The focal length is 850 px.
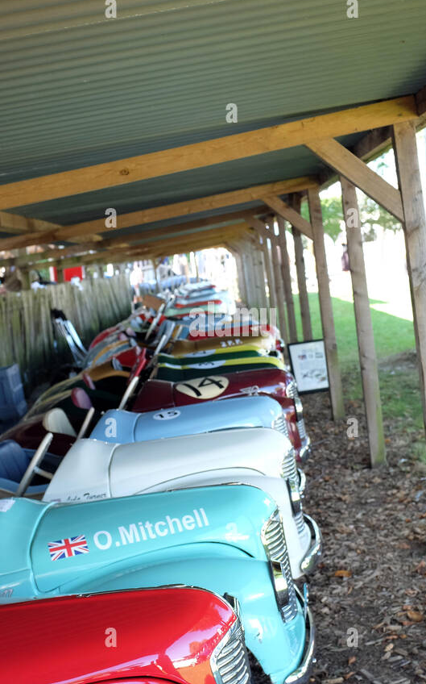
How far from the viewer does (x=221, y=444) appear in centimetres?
509

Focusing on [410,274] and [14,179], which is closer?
[410,274]

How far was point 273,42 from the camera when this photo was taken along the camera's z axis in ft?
15.2

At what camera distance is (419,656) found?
475 centimetres

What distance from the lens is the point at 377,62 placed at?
5.51 metres

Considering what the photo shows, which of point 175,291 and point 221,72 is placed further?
point 175,291

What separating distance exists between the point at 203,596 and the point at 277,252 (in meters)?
14.1

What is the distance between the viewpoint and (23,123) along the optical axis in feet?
18.2

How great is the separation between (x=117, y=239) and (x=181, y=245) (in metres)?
10.2

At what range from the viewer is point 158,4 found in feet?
11.9

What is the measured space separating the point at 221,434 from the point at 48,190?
2724mm

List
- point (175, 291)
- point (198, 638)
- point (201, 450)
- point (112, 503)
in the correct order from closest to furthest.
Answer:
point (198, 638), point (112, 503), point (201, 450), point (175, 291)

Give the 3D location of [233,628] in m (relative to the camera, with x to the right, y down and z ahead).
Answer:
(0.07, 1.02, 3.00)

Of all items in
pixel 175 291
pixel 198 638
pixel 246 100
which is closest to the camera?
pixel 198 638

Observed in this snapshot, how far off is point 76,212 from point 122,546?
28.9 feet

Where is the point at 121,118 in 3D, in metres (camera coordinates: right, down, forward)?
(-0.63, -1.54, 5.90)

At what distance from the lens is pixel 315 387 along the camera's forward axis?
11864 mm

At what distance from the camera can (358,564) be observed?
20.8 ft

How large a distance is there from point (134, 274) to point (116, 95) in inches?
1359

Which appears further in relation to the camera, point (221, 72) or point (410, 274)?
point (410, 274)

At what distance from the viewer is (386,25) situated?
15.3 feet

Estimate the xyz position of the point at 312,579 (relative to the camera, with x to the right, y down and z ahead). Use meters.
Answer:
(0.74, 1.75, 6.20)

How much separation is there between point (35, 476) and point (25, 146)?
241cm
